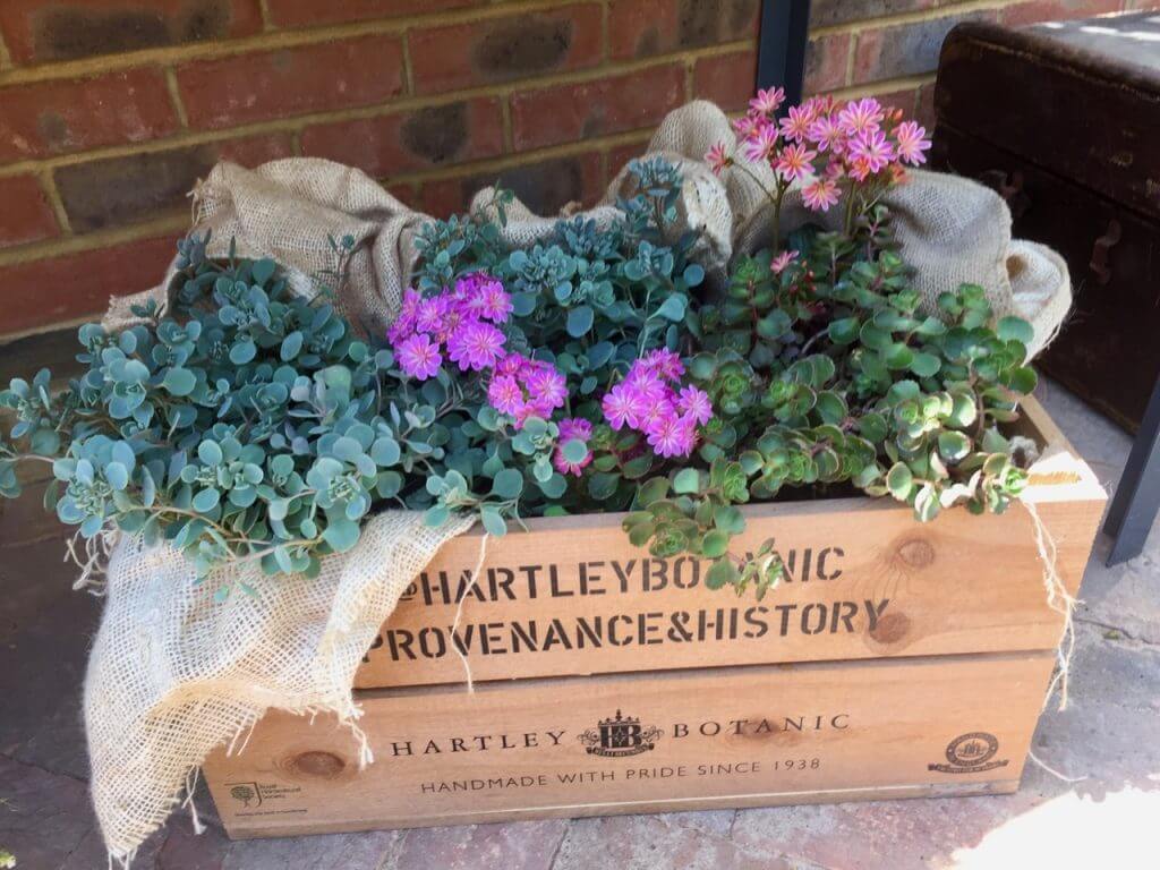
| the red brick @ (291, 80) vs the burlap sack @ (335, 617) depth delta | 0.353 m |
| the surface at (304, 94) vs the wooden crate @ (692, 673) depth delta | 0.273 m |
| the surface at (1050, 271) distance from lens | 0.955 m |
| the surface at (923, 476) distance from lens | 0.861 m |
